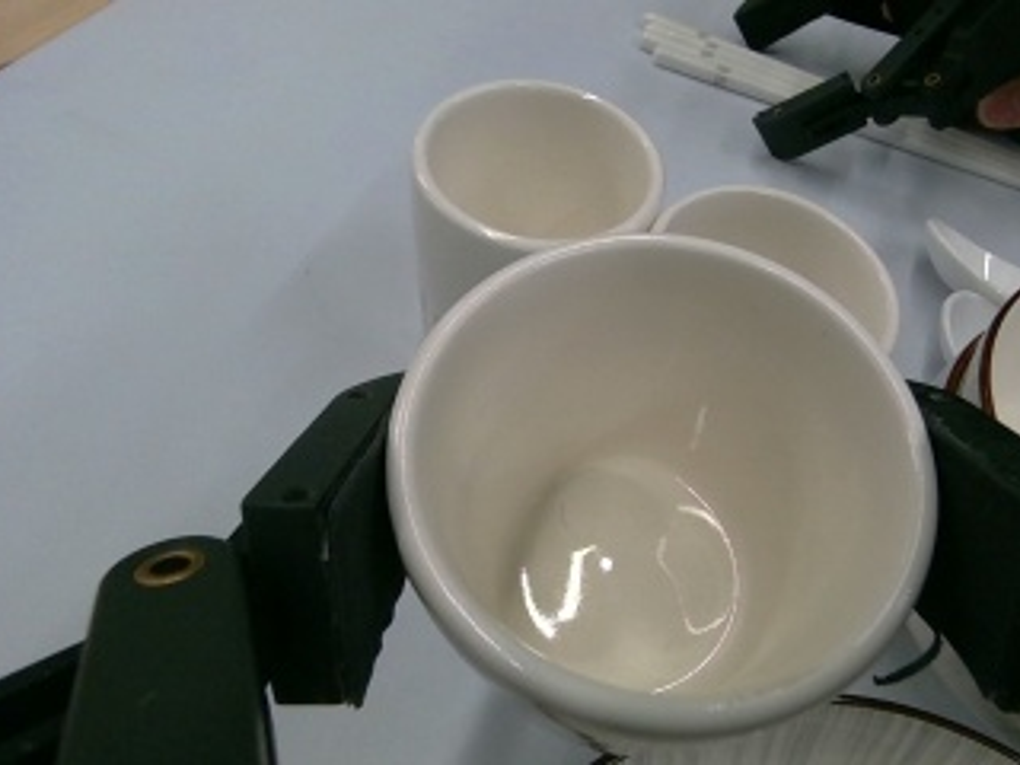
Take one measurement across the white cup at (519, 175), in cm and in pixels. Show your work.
Real size ≈ 6.4 cm
Opposite edges: (415, 222), (637, 124)
Size in pixels = sqrt((637 - 415)^2 + (222 - 124)^2) = 243 px
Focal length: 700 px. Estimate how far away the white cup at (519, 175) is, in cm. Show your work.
Depth = focal length * real size / size in pixels = 700 * 6.4 / 243 = 18.4 cm
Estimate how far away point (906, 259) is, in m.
0.273
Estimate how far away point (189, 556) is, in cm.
6.7
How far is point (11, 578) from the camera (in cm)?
16.4
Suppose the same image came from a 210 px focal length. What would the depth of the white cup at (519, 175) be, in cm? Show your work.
Depth = focal length * real size / size in pixels = 210 * 6.4 / 243 = 5.5 cm
